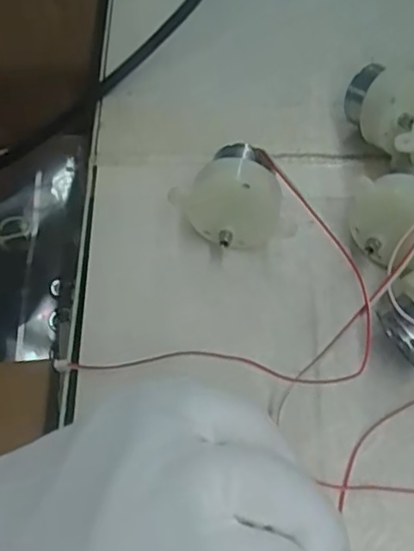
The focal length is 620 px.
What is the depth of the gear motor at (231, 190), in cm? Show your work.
Edges: (220, 147), (292, 233)
Physical span ≈ 3.9 cm
Span in pixels = √((292 - 220)² + (233 - 147)²) = 112 px
Distance from the camera = focal length × physical span / span in pixels = 620 × 3.9 / 112 = 21.6 cm
